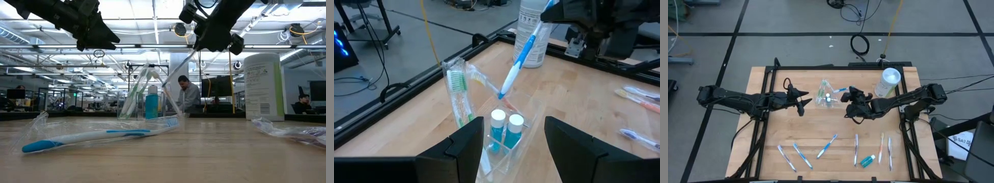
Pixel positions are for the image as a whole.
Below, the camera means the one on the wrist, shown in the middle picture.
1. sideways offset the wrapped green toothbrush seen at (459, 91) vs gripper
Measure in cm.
Measured sideways from the fingers, the position of the wrapped green toothbrush seen at (459, 91) is 6.0 cm left.
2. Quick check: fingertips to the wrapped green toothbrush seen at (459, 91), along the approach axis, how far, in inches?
To be level with the wrapped green toothbrush seen at (459, 91), the gripper must still advance 3.9 in.
